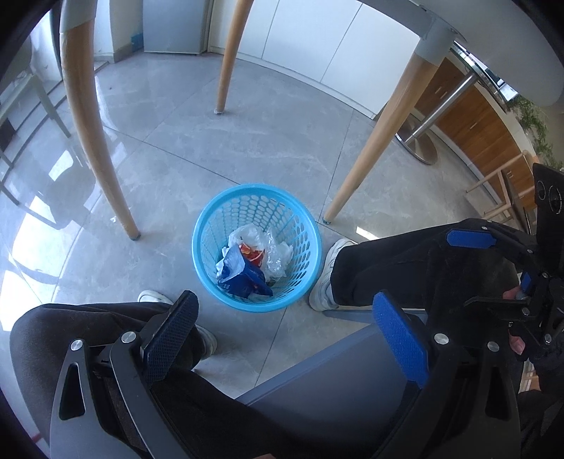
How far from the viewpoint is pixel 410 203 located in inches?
38.79

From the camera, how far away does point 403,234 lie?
40.2 cm

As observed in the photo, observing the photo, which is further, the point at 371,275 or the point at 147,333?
the point at 371,275

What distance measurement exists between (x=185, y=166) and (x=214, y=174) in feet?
0.393

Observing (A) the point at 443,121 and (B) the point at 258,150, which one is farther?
(A) the point at 443,121

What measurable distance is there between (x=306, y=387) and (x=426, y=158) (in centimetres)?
152.4

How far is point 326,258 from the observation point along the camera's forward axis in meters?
0.733

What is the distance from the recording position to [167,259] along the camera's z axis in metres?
0.599

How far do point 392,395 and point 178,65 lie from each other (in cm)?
163.0

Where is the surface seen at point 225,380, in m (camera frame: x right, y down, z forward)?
(-0.181, 0.444, 0.526)

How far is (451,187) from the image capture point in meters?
1.214

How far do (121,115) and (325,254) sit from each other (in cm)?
112.9

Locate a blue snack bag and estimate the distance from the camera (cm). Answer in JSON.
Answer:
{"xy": [243, 277], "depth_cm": 44.1}

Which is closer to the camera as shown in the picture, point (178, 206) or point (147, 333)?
point (147, 333)

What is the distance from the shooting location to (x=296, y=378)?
19.1 centimetres

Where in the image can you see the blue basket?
(256, 247)

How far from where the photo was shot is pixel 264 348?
0.593 metres

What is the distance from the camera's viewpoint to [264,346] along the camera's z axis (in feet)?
1.953

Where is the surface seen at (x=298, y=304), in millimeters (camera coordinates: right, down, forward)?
(44, 228, 669)
